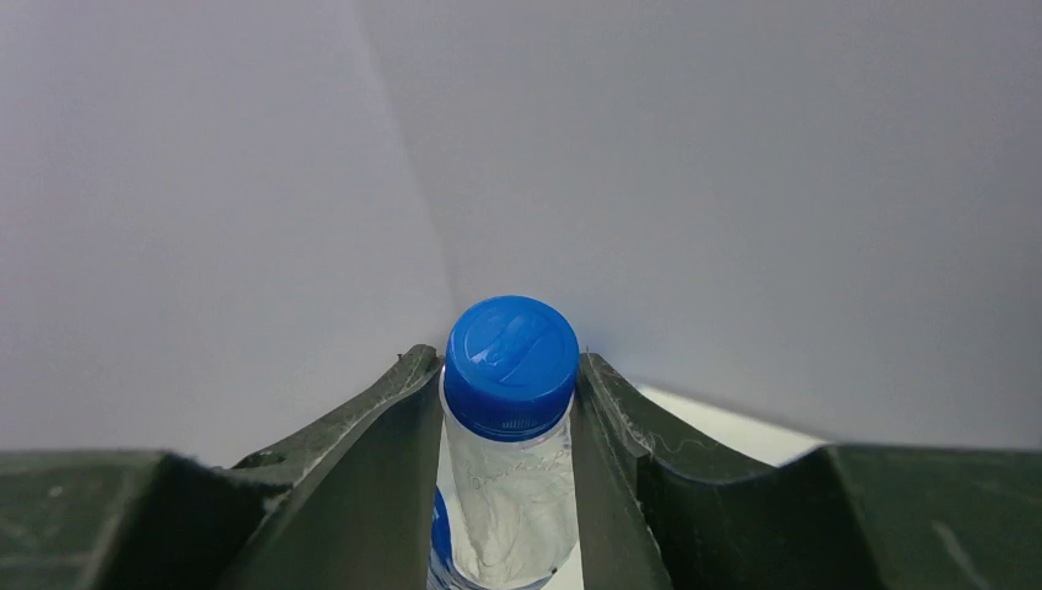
How far should the jaws open to grab the blue cap at [511, 355]? No need to be exact.
Answer: About 3 centimeters
Along the viewing direction, how far away is the blue cap at [511, 355]? No need to be exact.
Answer: About 11 centimeters
